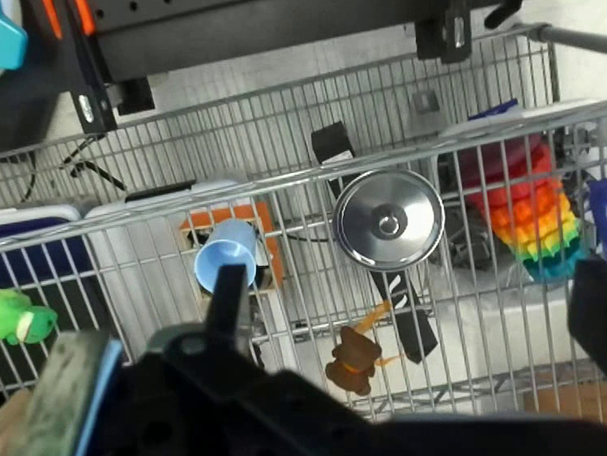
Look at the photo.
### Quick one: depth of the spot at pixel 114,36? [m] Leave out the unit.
0.470

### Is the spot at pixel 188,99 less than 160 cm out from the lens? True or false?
true

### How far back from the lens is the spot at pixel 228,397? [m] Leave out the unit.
0.095

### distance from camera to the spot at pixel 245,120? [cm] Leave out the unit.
120.3

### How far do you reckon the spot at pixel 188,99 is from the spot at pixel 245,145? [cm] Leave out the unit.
14.5

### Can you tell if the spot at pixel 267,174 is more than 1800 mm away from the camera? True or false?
false

